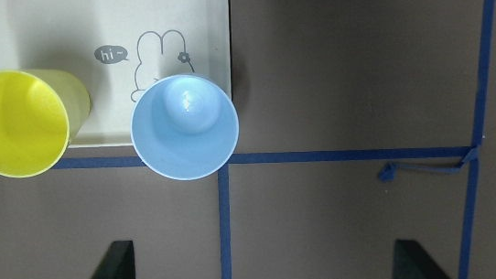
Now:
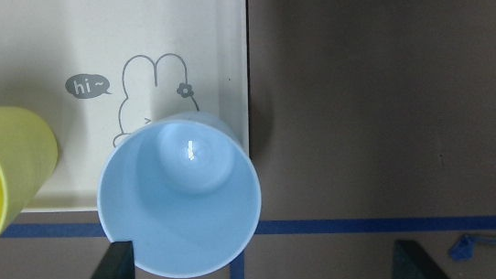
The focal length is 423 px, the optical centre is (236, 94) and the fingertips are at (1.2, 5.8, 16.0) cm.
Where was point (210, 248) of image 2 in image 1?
[203, 163]
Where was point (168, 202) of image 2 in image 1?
[173, 137]
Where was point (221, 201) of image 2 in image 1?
[211, 136]
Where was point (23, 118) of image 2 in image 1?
[67, 77]
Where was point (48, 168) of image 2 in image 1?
[85, 115]
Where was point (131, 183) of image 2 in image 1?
[147, 121]
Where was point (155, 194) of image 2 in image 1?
[163, 131]
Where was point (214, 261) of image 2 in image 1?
[208, 170]
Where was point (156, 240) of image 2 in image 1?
[167, 158]
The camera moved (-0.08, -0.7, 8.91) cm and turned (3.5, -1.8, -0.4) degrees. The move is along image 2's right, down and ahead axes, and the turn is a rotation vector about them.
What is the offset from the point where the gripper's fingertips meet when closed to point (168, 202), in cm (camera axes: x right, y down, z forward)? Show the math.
Same point in image 1: (173, 137)
Lens distortion: small
With the camera's turn undone = (173, 137) rotated by (-3.5, 1.8, 0.4) degrees = (186, 163)
Shift in y = 163 - 202 = -39 px
Pixels from centre = 163 - 94 = 69 px
Depth = (focal length · move down - pixels from centre · move ahead) / shift = (423 · (-0.7) - 69 · 8.91) / (-39) = (-296.1 - 614.79) / (-39) = -910.89 / (-39) = 23.4 cm
Right of the camera = (x - centre x) · depth / focal length = (168 - 236) · 23.4 / 423 = -3.8 cm
Down from the camera = (y - centre y) · depth / focal length = (202 - 94) · 23.4 / 423 = 6.0 cm
Offset = (right, down, depth) - fingertips = (-3.8, 6.0, 23.4) - (1.2, 5.8, 16.0) = (-5.0, 0.2, 7.4) cm
Between the fingers? no
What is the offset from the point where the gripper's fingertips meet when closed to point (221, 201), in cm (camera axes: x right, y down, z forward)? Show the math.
Same point in image 1: (211, 136)
Lens distortion: small
With the camera's turn undone = (211, 136) rotated by (-3.5, 1.8, 0.4) degrees = (224, 162)
Shift in y = 162 - 201 = -39 px
Pixels from centre = 162 - 94 = 68 px
Depth = (focal length · move down - pixels from centre · move ahead) / shift = (423 · (-0.7) - 68 · 8.91) / (-39) = (-296.1 - 605.88) / (-39) = -901.98 / (-39) = 23.1 cm
Right of the camera = (x - centre x) · depth / focal length = (221 - 236) · 23.1 / 423 = -0.8 cm
Down from the camera = (y - centre y) · depth / focal length = (201 - 94) · 23.1 / 423 = 5.8 cm
Offset = (right, down, depth) - fingertips = (-0.8, 5.8, 23.1) - (1.2, 5.8, 16.0) = (-2.0, 0.0, 7.1) cm
Between the fingers? no
